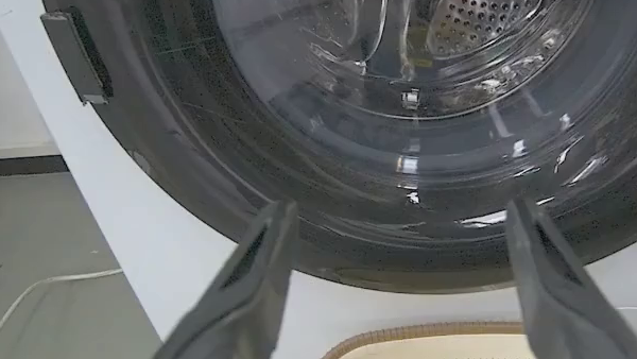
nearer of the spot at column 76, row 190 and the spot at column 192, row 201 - The spot at column 192, row 201.
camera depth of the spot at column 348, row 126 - 43 cm.
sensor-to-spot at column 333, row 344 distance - 56 cm.
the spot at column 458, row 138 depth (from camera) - 42 cm.
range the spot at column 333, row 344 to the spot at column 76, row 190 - 77 cm.
